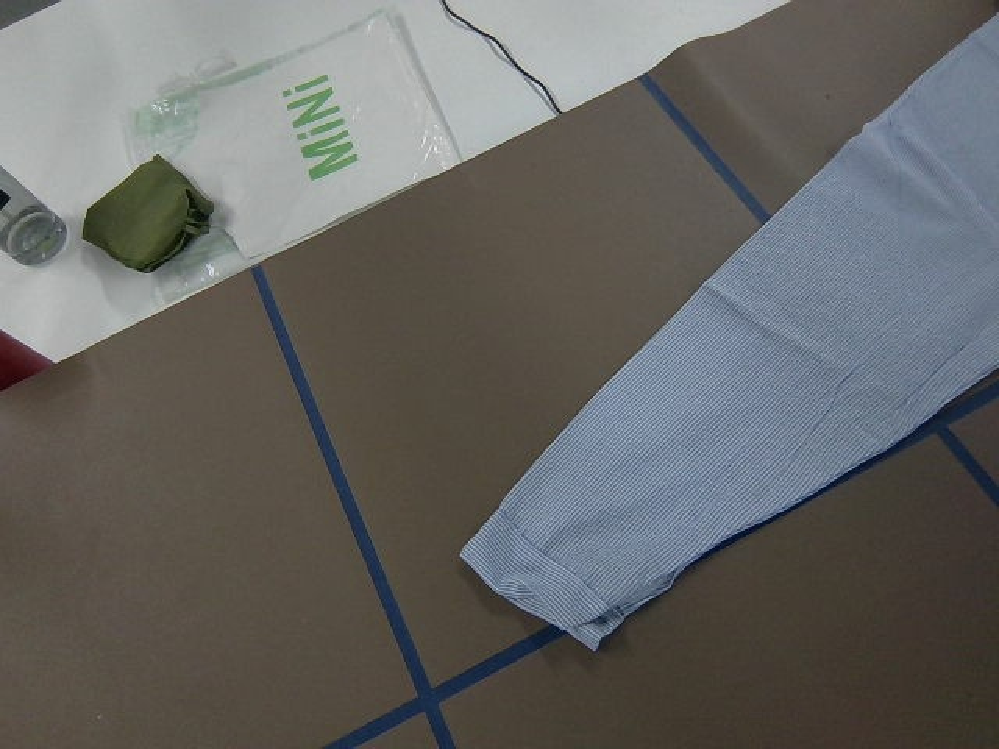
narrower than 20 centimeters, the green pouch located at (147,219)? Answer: Yes.
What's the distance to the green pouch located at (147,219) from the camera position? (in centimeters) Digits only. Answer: 77.6
